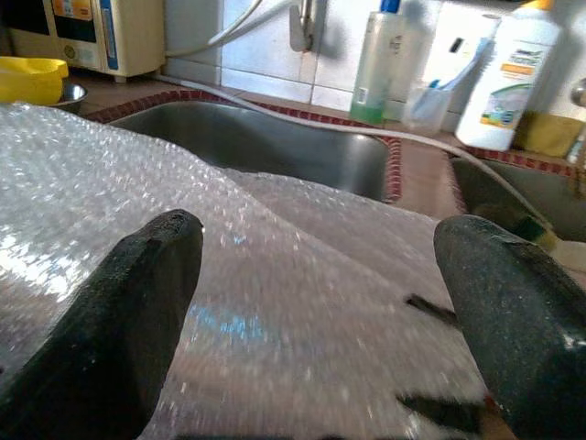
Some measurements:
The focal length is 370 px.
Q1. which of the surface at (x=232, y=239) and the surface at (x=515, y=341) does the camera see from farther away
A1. surface at (x=232, y=239)

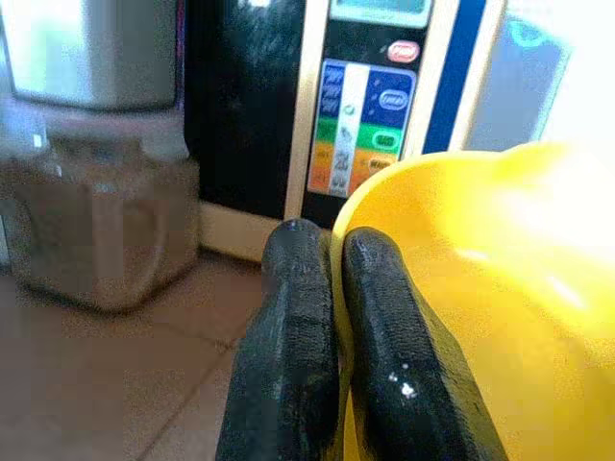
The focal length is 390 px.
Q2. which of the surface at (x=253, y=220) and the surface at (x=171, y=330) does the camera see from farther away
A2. surface at (x=253, y=220)

